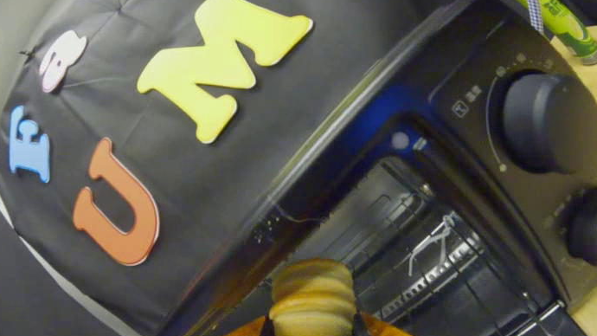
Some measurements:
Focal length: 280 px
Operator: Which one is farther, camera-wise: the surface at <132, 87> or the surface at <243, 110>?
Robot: surface at <132, 87>
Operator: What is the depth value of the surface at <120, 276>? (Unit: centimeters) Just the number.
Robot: 61.9
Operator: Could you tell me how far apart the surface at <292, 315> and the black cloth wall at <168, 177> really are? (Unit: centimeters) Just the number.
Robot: 52.7
